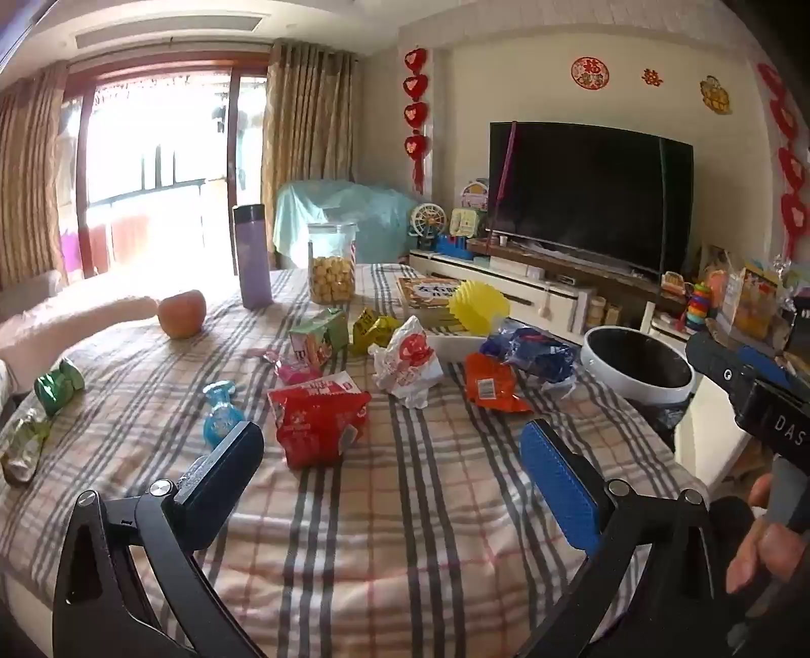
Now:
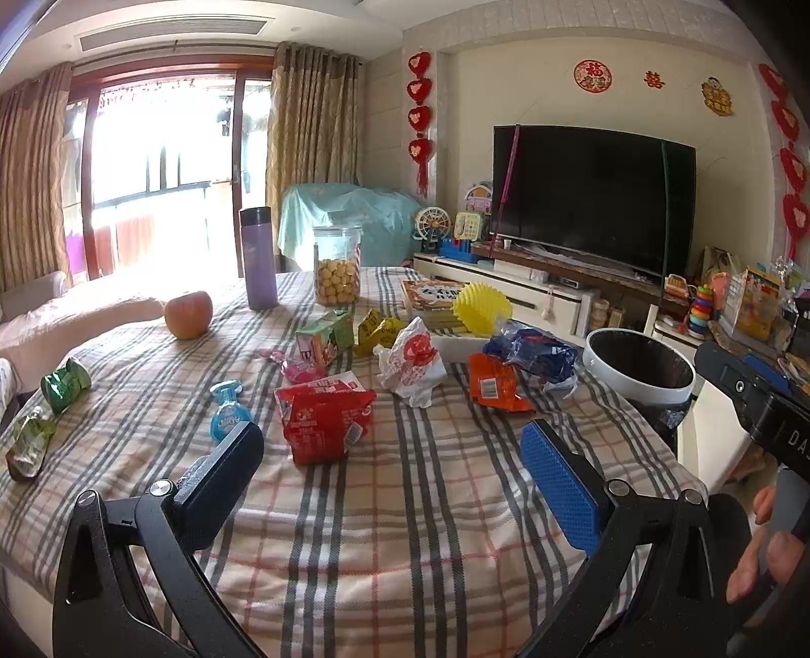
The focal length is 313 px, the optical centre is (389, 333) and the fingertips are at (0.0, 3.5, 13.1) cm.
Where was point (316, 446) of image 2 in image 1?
[311, 449]
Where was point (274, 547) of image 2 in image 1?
[269, 554]
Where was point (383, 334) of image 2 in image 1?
[378, 333]
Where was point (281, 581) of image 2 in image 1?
[276, 588]
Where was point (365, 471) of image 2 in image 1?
[361, 475]
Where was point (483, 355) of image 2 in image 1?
[480, 354]
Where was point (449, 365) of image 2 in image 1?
[445, 364]
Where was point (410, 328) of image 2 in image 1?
[406, 327]
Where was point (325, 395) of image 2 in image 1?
[319, 397]
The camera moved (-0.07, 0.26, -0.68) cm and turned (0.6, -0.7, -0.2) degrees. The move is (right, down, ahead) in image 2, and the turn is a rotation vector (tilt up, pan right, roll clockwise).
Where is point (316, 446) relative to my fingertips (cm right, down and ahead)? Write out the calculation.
In image 1: (311, 449)
Lens distortion: small
Without the rotation = (311, 449) rotated by (-0.6, 0.7, 0.2) degrees = (314, 452)
Disparity in y = 452 - 446 = 6 px, too small to triangulate
Depth by eye ≈ 22.3 cm
Right of the camera ≈ -5.6 cm
Down from the camera ≈ 8.6 cm
From the fingertips = (right, down, depth) - fingertips = (-5.6, 8.6, 22.3) - (0.0, 3.5, 13.1) = (-5.6, 5.1, 9.2) cm
Would the fingertips close on that exact spot? no
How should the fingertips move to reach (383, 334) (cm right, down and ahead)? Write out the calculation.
In image 1: (378, 333)
Lens distortion: small
Without the rotation = (378, 333) rotated by (-0.6, 0.7, 0.2) degrees = (382, 336)
Disparity in y = 336 - 334 = 2 px, too small to triangulate
Depth by eye ≈ 39.2 cm
Right of the camera = (x - centre x) × depth / focal length = (383 - 389) × 39.2 / 313 = -0.8 cm
Down from the camera = (y - centre y) × depth / focal length = (334 - 333) × 39.2 / 313 = 0.1 cm
From the fingertips = (right, down, depth) - fingertips = (-0.8, 0.1, 39.2) - (0.0, 3.5, 13.1) = (-0.8, -3.4, 26.1) cm
Would the fingertips close on that exact spot? no
